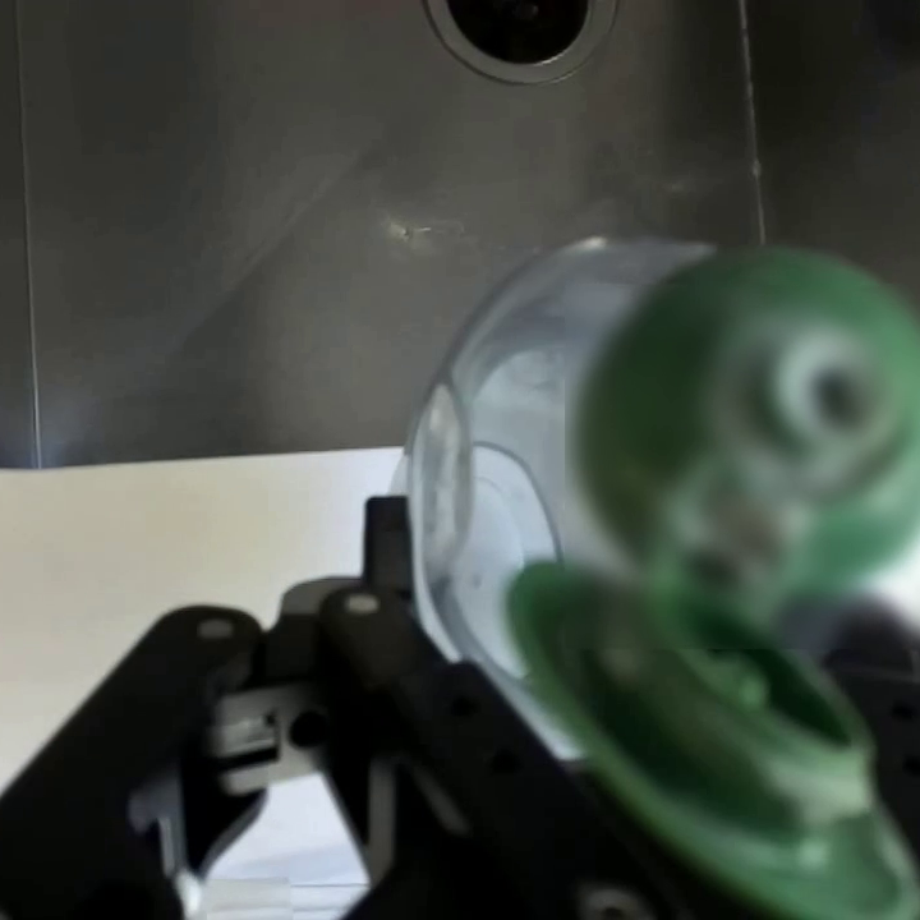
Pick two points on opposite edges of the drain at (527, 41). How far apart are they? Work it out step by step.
Actual size ≈ 9.7 cm
Edges: (442, 41), (601, 41)
Apparent size = 601 - 442 = 159 px
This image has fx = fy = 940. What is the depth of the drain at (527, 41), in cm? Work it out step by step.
Distance from the camera = focal length · actual size / apparent size = 940 · 9.7 / 159 = 57.3 cm
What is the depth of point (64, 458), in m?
0.498
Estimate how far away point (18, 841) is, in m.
0.083
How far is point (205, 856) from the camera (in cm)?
11.2
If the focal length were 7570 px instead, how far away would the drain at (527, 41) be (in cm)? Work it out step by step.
Distance from the camera = focal length · actual size / apparent size = 7570 · 9.7 / 159 = 461.8 cm
